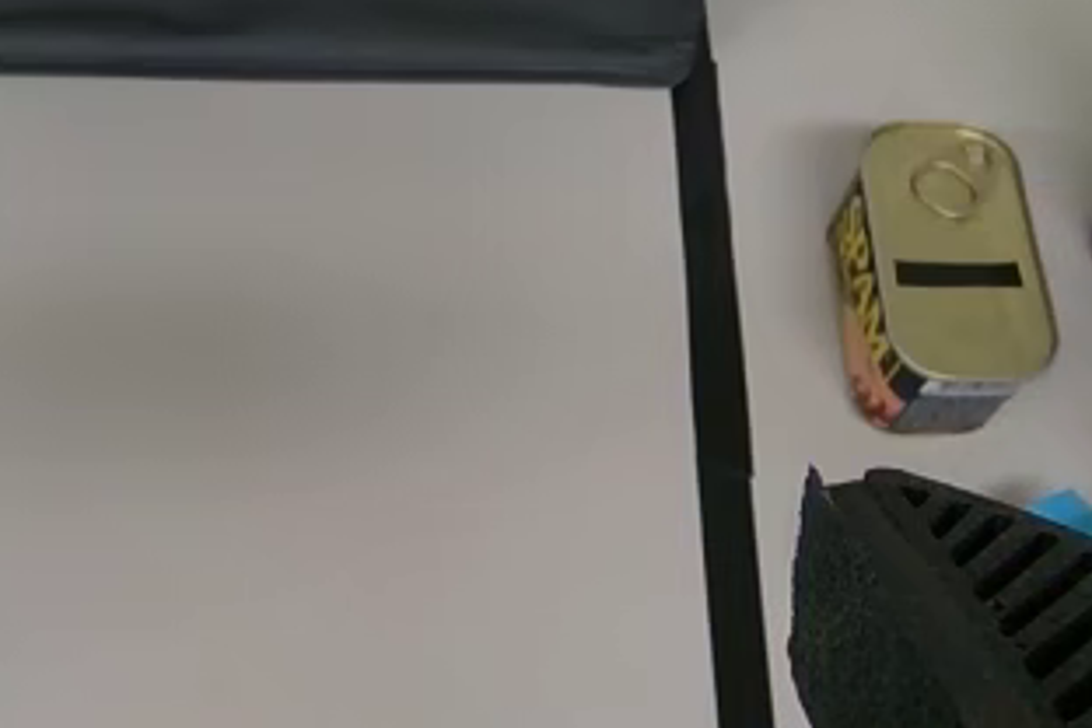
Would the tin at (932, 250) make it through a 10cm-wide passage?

yes

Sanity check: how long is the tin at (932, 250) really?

11.0cm

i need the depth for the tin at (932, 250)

46.0cm

